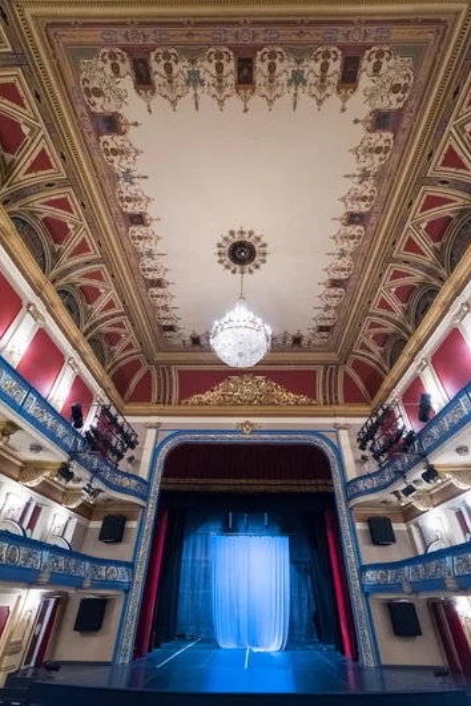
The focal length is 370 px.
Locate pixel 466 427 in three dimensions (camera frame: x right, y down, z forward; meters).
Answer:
(4.20, 1.36, 6.56)

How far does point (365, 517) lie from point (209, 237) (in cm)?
863

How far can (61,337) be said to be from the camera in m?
9.02

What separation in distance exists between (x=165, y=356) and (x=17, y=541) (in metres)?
7.18

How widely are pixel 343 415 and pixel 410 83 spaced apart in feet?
28.4

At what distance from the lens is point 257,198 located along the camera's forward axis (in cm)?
764

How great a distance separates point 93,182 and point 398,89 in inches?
224

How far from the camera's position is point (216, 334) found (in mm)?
7598

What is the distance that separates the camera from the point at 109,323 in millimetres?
10603

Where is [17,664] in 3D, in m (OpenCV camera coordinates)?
(-4.63, 6.64, 7.82)

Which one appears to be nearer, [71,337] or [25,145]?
[25,145]

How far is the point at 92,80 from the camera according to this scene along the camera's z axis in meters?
6.07

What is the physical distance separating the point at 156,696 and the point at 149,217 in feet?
28.4

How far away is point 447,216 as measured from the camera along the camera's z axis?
7.51 metres

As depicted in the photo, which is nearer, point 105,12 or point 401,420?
point 105,12

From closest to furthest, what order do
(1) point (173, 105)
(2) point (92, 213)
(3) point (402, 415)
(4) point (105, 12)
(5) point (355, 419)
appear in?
(4) point (105, 12) < (1) point (173, 105) < (2) point (92, 213) < (3) point (402, 415) < (5) point (355, 419)

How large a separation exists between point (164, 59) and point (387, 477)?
32.7ft

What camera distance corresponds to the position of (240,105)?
20.6 ft

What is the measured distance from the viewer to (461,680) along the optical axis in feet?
23.7

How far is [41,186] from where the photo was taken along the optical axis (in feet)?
23.7

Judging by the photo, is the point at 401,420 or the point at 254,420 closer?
the point at 401,420

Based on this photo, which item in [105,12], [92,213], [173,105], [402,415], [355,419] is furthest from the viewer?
[355,419]

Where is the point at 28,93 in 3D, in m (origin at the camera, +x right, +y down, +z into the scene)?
(-3.31, -4.16, 6.07)
